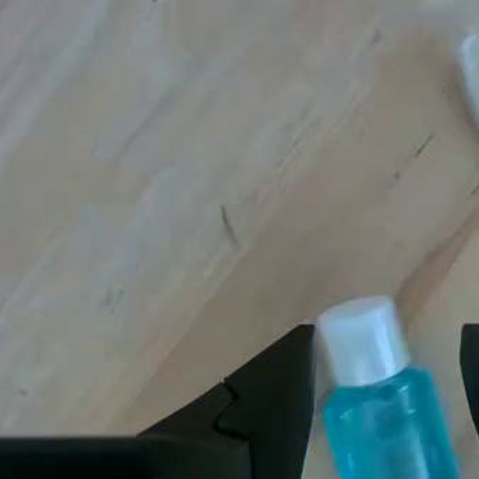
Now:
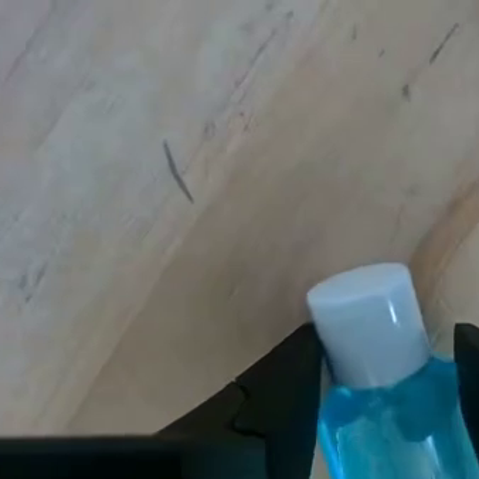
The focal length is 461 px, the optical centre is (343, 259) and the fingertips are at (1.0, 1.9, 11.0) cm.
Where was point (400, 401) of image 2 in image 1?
[387, 398]
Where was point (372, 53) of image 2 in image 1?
[373, 148]
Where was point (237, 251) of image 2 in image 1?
[269, 284]
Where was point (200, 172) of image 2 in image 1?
[246, 226]
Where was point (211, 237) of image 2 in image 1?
[250, 273]
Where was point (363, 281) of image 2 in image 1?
[360, 307]
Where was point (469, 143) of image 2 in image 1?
[441, 215]
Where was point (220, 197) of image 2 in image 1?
[259, 244]
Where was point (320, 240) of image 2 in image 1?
[330, 279]
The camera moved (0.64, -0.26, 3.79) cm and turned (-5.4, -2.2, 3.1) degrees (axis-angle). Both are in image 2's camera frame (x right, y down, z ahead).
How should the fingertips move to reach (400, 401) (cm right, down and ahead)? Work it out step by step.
In image 1: (387, 398)
Lens distortion: small
Corrected for the turn = (387, 398) rotated by (5.4, 2.2, -3.1) degrees = (410, 349)
Shift in y = 349 - 401 = -52 px
Pixels from centre = 349 - 259 = 90 px
Depth = (focal length * move down - pixels from centre * move ahead) / shift = (461 * (-0.26) - 90 * 3.79) / (-52) = (-119.86 - 341.1) / (-52) = -460.96 / (-52) = 8.9 cm
Right of the camera = (x - centre x) * depth / focal length = (400 - 343) * 8.9 / 461 = 1.1 cm
Down from the camera = (y - centre y) * depth / focal length = (401 - 259) * 8.9 / 461 = 2.7 cm
Offset = (right, down, depth) - fingertips = (1.1, 2.7, 8.9) - (1.0, 1.9, 11.0) = (0.1, 0.8, -2.1) cm
Between the fingers? yes
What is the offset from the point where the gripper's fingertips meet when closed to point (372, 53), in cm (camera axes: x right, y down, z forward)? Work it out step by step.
In image 1: (373, 148)
Lens distortion: small
Corrected for the turn = (373, 148) rotated by (5.4, 2.2, -3.1) degrees = (384, 98)
Shift in y = 98 - 53 = 45 px
Pixels from centre = 98 - 259 = -161 px
Depth = (focal length * move down - pixels from centre * move ahead) / shift = (461 * (-0.26) - (-161) * 3.79) / 45 = (-119.86 - (-610.19)) / 45 = 490.33 / 45 = 10.9 cm
Right of the camera = (x - centre x) * depth / focal length = (372 - 343) * 10.9 / 461 = 0.7 cm
Down from the camera = (y - centre y) * depth / focal length = (53 - 259) * 10.9 / 461 = -4.9 cm
Offset = (right, down, depth) - fingertips = (0.7, -4.9, 10.9) - (1.0, 1.9, 11.0) = (-0.3, -6.8, -0.1) cm
Between the fingers? no
